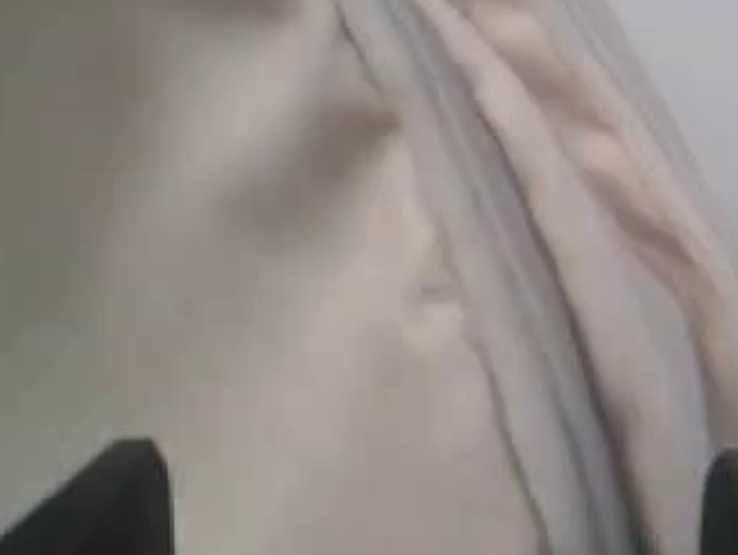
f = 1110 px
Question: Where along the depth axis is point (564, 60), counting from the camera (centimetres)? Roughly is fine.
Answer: 32 centimetres from the camera.

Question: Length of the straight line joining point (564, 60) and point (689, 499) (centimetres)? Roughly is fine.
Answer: roughly 13 centimetres

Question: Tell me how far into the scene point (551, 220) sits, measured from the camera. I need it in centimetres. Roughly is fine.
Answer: Maybe 30 centimetres.

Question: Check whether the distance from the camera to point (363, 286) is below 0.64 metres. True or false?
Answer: true

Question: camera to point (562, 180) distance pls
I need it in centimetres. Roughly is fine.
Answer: 30 centimetres, roughly.

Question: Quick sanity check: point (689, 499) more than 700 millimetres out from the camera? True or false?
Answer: false

